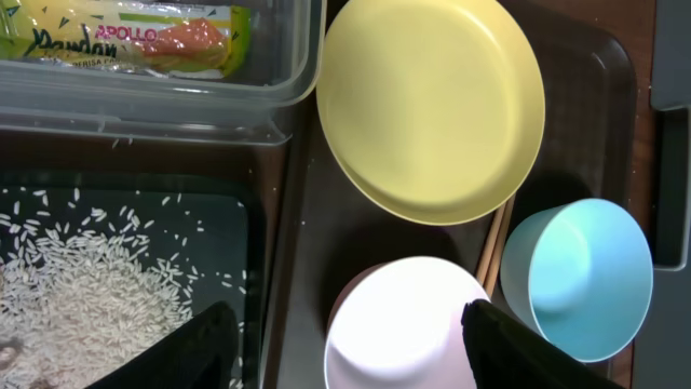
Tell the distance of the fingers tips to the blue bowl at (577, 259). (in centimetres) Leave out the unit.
28.9
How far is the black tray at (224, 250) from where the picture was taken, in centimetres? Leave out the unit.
23.0
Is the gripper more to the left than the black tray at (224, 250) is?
No.
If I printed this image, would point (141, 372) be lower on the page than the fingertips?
Yes.
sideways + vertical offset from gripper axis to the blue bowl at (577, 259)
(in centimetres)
19.9 to the right, 11.2 down
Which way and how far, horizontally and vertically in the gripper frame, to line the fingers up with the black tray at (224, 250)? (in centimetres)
8.1 to the left, 6.2 down
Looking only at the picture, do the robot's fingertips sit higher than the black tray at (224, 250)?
No.
